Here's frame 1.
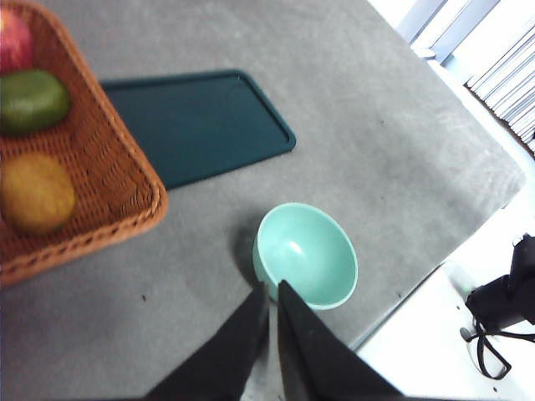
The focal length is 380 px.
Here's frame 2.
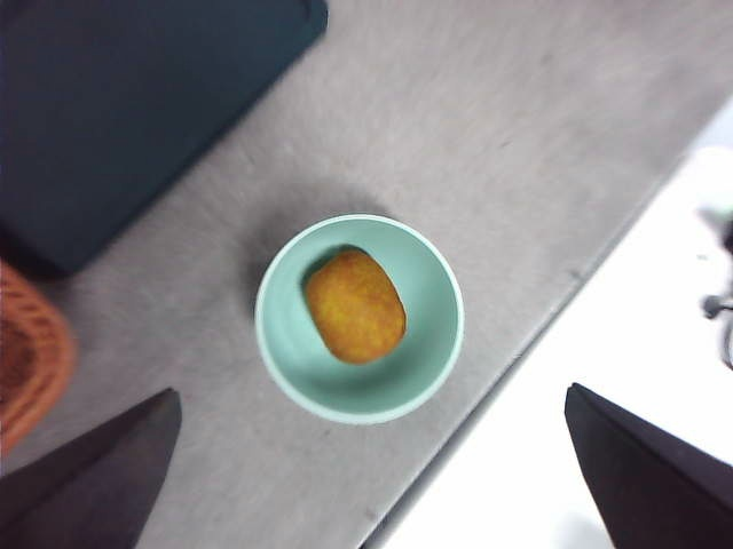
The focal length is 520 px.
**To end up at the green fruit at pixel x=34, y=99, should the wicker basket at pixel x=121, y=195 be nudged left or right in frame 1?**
left

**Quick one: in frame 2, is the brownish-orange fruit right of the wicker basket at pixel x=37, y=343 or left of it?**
right

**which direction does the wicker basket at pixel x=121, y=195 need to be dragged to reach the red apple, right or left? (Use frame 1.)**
left

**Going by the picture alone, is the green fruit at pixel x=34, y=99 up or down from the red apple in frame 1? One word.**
down

